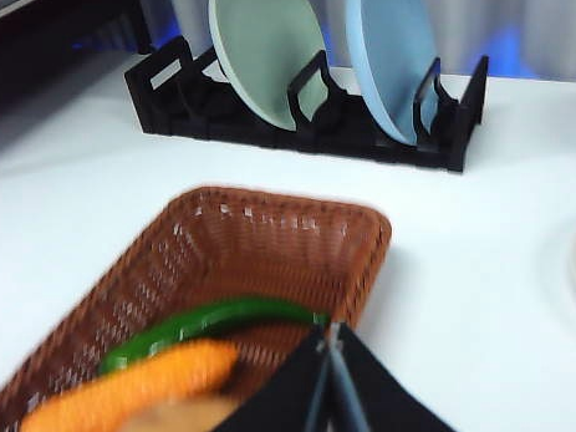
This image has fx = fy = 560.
the spot at (295, 65) depth estimate ... 26.7 inches
shallower of the basket at (285, 227) and the spot at (253, 152) ... The basket at (285, 227)
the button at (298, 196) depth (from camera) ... Button not found
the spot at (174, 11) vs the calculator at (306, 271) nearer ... No calculator in this image
farther target (the spot at (442, 222), the spot at (255, 352)) ... The spot at (442, 222)
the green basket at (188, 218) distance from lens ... Not visible
